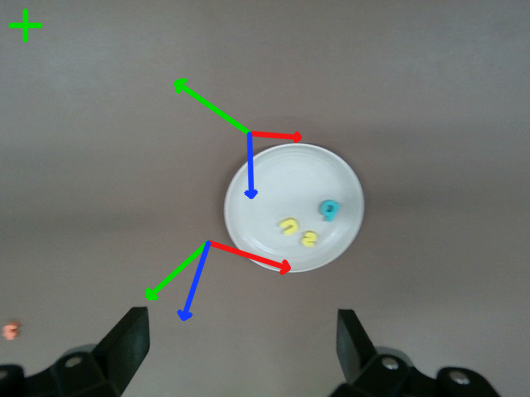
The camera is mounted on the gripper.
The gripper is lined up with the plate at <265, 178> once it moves 1.1 centimetres to the right and 5.6 centimetres up.
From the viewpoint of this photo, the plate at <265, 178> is 46.4 centimetres away.
